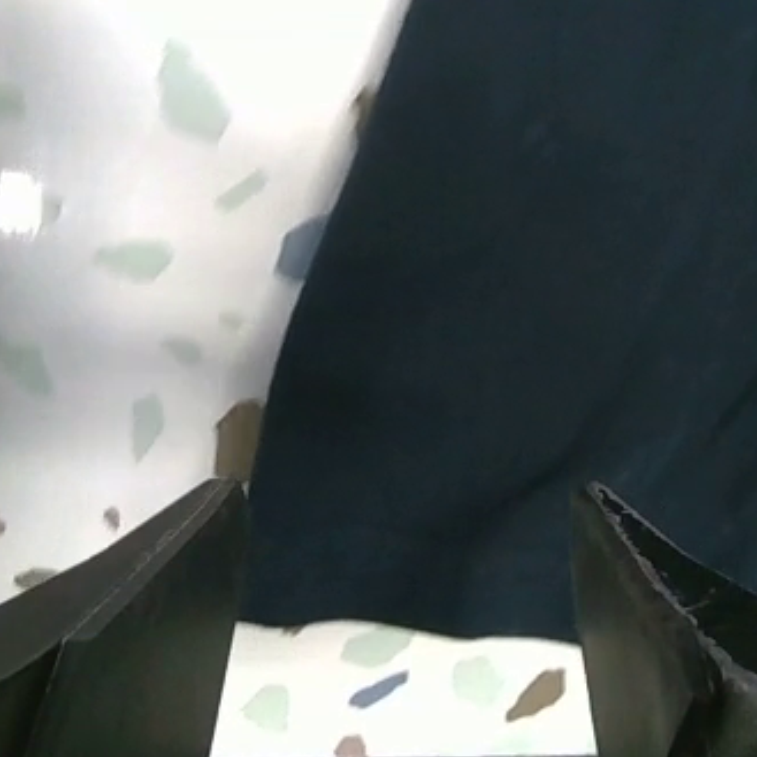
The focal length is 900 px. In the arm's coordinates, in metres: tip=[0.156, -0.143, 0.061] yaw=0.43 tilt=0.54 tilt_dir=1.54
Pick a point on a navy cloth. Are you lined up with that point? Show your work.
Navy cloth: at (753, 215)
Where the gripper would land: (352, 381)
Gap right in the picture ≈ 0.094 m
Gap up in the picture ≈ 0.032 m
Picture right, in the arm's axes = (cos(yaw), sin(yaw)) = (cos(0.43), sin(0.43)) = (0.909, 0.417)
Picture up, in the arm's axes = (-sin(yaw), cos(yaw)) = (-0.417, 0.909)
Move = gap right * picture right + gap up * picture up = 0.094 * (0.909, 0.417) + 0.032 * (-0.417, 0.909) = (0.072, 0.068) m
Target = tip + move = (0.156, -0.143) + (0.072, 0.068) = (0.228, -0.075) m
Distance to move = sqrt(0.072^2 + 0.068^2) = 0.099 m
Lined up (within 0.02 m)? 0.099 >= 0.02, so no
